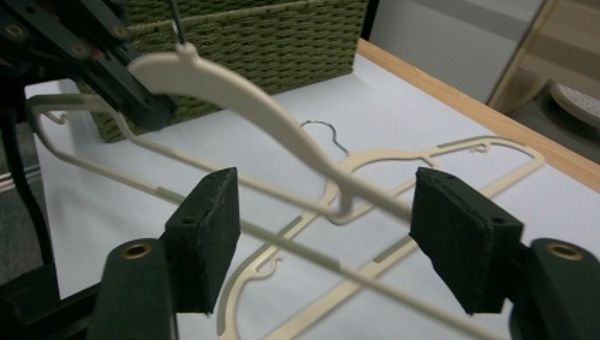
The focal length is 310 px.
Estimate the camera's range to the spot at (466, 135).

The picture puts the spot at (466, 135) at a depth of 15.8 inches.

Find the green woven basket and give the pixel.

(269, 36)

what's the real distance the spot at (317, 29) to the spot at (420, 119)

The distance of the spot at (317, 29) from the spot at (420, 119) is about 7.4 inches.

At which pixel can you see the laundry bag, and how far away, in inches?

The camera can't see the laundry bag from here.

